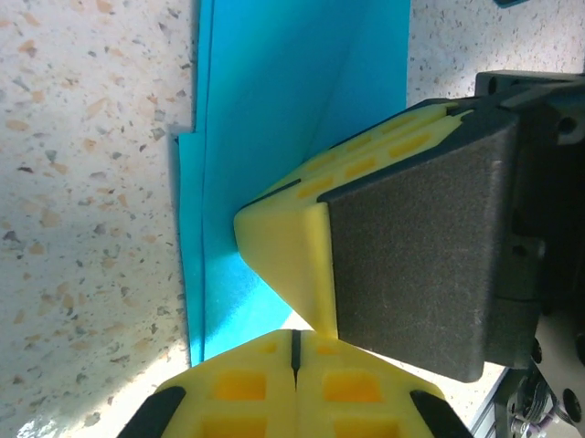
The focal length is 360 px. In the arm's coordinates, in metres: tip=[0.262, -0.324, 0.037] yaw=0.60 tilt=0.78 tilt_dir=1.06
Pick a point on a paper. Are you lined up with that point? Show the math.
Paper: pixel (274, 109)
Where the gripper would land if it went straight down: (244, 317)
Gap right in the image ≈ 0.011 m
Gap up in the image ≈ 0.064 m
Image right, in the arm's axes = (cos(yaw), sin(yaw)) = (cos(0.60), sin(0.60)) = (0.825, 0.565)
Image up, in the arm's axes = (-sin(yaw), cos(yaw)) = (-0.565, 0.825)
Move = gap right × image right + gap up × image up = 0.011 × (0.825, 0.565) + 0.064 × (-0.565, 0.825) = (-0.027, 0.059) m
Goal = tip + move = (0.262, -0.324) + (-0.027, 0.059) = (0.235, -0.265) m
Distance to move = √((-0.027)² + 0.059²) = 0.065 m
Lined up (within 0.02 m)? 0.065 ≥ 0.02, so no
